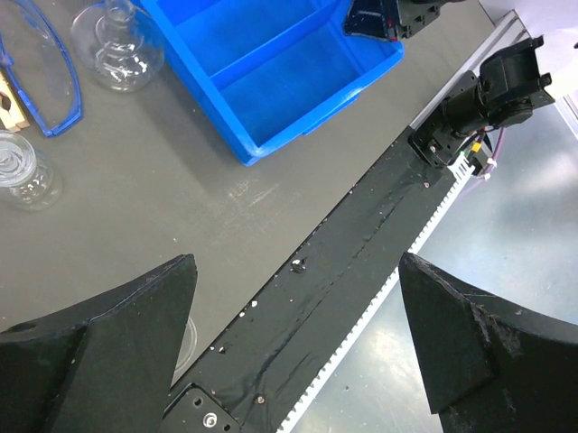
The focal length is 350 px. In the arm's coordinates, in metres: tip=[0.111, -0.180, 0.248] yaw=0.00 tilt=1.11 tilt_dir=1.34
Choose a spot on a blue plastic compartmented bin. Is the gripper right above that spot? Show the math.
Blue plastic compartmented bin: at (269, 68)
Spot straight below the gripper: (202, 274)
Offset right in the image ≈ 0.066 m
Offset up in the image ≈ 0.246 m
Image right, in the arm's axes = (cos(yaw), sin(yaw)) = (cos(0.00), sin(0.00)) = (1.000, 0.000)
Image up, in the arm's axes = (-sin(yaw), cos(yaw)) = (0.000, 1.000)
Move = offset right × image right + offset up × image up = 0.066 × (1.000, 0.000) + 0.246 × (0.000, 1.000) = (0.066, 0.246) m
Goal = tip + move = (0.111, -0.180) + (0.066, 0.246) = (0.177, 0.066) m
Length of the move = √(0.066² + 0.246²) = 0.255 m
Lined up (within 0.02 m)? 0.255 ≥ 0.02, so no
